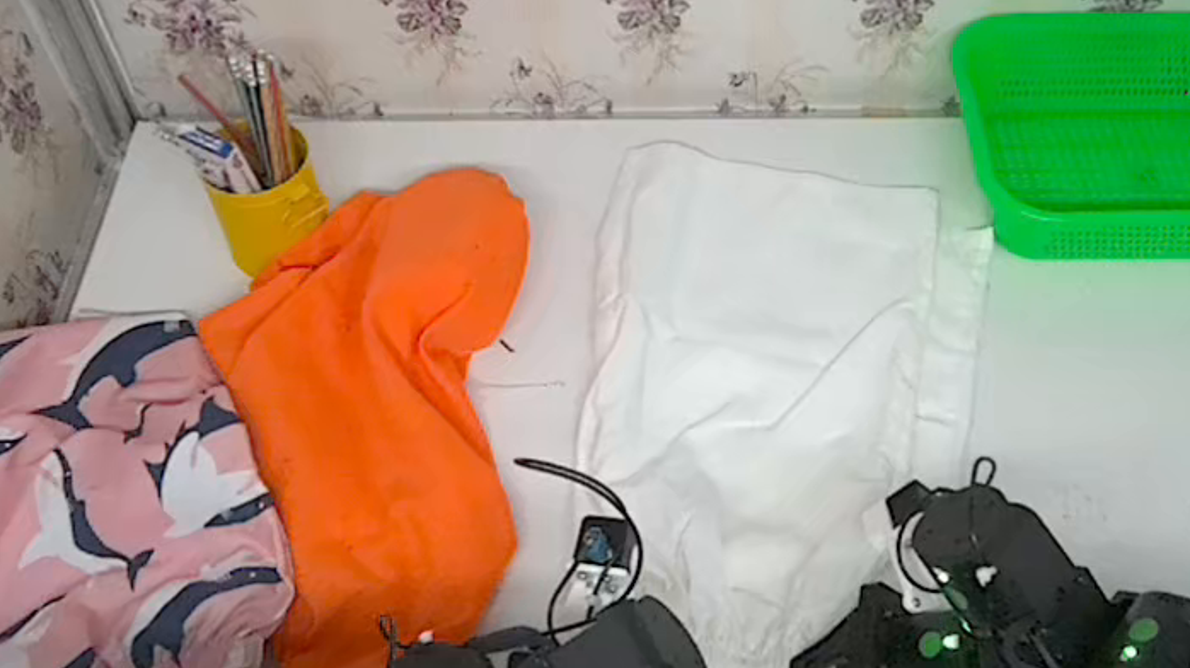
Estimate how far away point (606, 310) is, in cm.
105.7
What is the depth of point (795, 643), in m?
0.856
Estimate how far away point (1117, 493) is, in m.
0.972
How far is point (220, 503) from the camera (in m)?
0.901
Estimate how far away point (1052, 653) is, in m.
0.637
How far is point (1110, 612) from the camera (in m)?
0.652
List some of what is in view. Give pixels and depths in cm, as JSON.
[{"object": "yellow pencil cup", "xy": [263, 225], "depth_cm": 105.4}]
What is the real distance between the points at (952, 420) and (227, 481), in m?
0.559
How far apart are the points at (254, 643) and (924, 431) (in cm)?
52.2
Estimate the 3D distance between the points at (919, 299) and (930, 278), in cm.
2.5
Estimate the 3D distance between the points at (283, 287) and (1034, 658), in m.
0.663
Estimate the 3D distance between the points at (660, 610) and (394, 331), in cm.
42.2
